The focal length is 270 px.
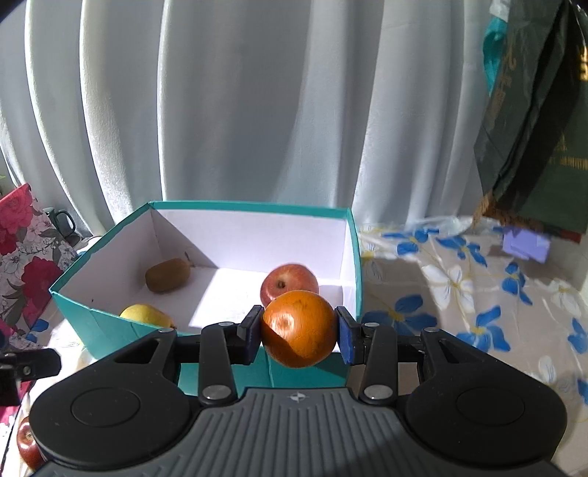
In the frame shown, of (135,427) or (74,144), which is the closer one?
(135,427)

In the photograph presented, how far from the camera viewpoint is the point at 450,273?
0.39 m

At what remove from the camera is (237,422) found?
4.7 cm

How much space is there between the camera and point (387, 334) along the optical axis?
0.09 meters

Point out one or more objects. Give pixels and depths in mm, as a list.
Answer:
- yellow pear (147, 316): 242 mm

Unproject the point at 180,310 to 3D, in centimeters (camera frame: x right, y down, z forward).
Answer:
(-15.0, 8.1, 32.4)

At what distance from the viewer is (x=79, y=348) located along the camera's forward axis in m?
0.25

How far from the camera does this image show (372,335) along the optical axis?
0.09m

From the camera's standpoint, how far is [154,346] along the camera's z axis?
7.8 cm

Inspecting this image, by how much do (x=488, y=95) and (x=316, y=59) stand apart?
318mm

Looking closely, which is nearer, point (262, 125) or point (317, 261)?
point (317, 261)

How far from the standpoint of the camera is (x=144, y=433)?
0.04 metres

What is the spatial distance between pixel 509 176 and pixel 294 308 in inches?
11.84

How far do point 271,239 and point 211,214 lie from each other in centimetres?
8.5

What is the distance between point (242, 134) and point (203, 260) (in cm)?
20.9

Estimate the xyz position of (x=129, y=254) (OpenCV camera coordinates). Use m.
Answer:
(-0.227, 0.010, 0.324)

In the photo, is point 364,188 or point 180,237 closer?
point 180,237

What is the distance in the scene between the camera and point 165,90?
0.32 meters
